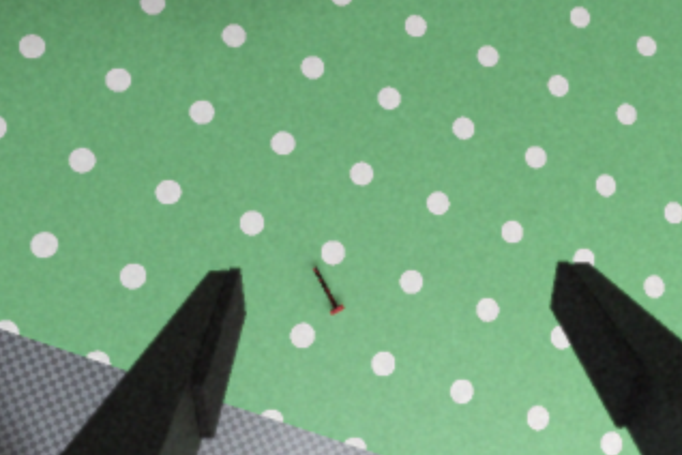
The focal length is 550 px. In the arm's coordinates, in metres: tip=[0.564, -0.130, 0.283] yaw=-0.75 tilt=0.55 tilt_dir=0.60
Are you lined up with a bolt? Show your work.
Bolt: pixel (329, 295)
Going straight down, the gripper lands at: (315, 260)
Error right in the image ≈ 0.008 m
Error up in the image ≈ -0.021 m
Image right, in the arm's axes = (cos(yaw), sin(yaw)) = (cos(-0.75), sin(-0.75)) = (0.732, -0.682)
Image up, in the arm's axes = (-sin(yaw), cos(yaw)) = (0.682, 0.732)
Move = error right · image right + error up · image up = 0.008 · (0.732, -0.682) + (-0.021) · (0.682, 0.732) = (-0.008, -0.021) m
Goal = tip + move = (0.564, -0.130) + (-0.008, -0.021) = (0.556, -0.151) m
Length of the move = √((-0.008)² + (-0.021)²) = 0.022 m
Lined up (within 0.02 m)? 0.022 ≥ 0.02, so no
